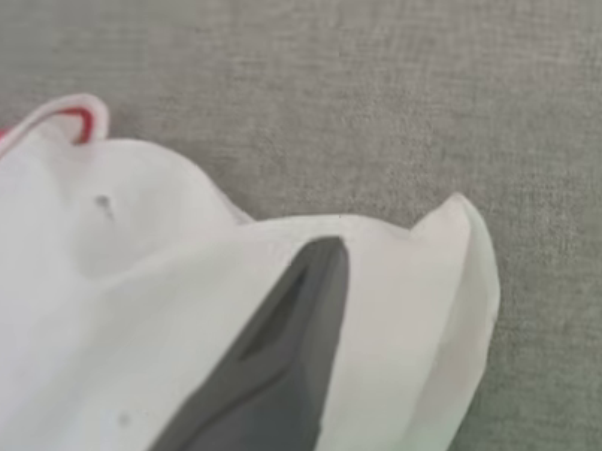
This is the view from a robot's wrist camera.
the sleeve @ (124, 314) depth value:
15cm
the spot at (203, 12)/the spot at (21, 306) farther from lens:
the spot at (203, 12)
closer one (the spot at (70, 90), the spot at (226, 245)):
the spot at (226, 245)
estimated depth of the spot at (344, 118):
19cm
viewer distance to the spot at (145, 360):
15cm
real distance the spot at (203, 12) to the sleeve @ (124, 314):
10cm
